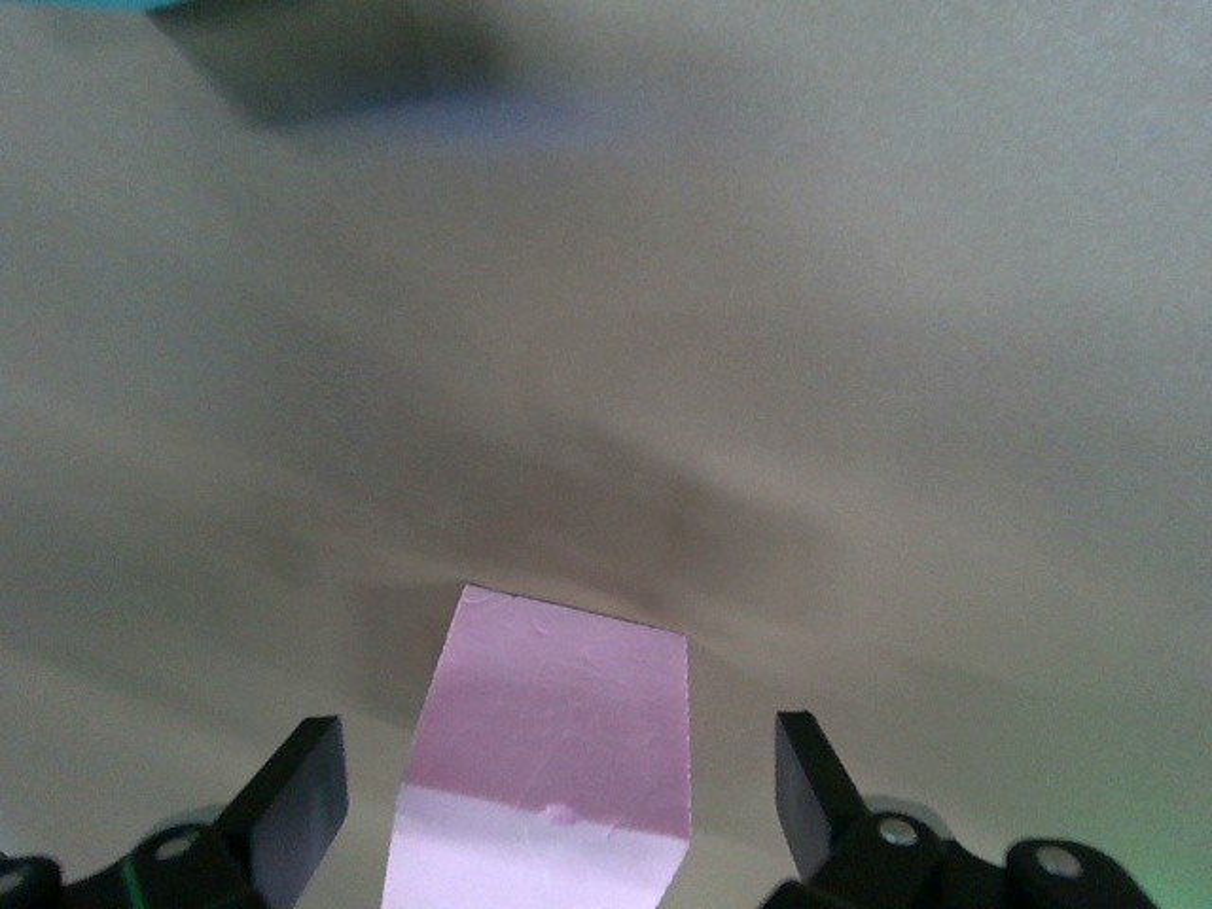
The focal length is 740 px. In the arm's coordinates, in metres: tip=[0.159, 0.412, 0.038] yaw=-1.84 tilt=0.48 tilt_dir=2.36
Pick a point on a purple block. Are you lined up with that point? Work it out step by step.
Purple block: at (544, 794)
Where the gripper would land: (562, 724)
Offset right in the image ≈ 0.002 m
Offset up in the image ≈ 0.001 m
Image right, in the arm's axes = (cos(yaw), sin(yaw)) = (cos(-1.84), sin(-1.84)) = (-0.266, -0.964)
Image up, in the arm's axes = (-sin(yaw), cos(yaw)) = (0.964, -0.266)
Move = offset right × image right + offset up × image up = 0.002 × (-0.266, -0.964) + 0.001 × (0.964, -0.266) = (0.000, -0.002) m
New position = tip + move = (0.159, 0.412) + (0.000, -0.002) = (0.159, 0.410) m
Distance to move = √(0.000² + (-0.002)²) = 0.002 m
Lined up (within 0.02 m)? 0.002 < 0.02, so yes
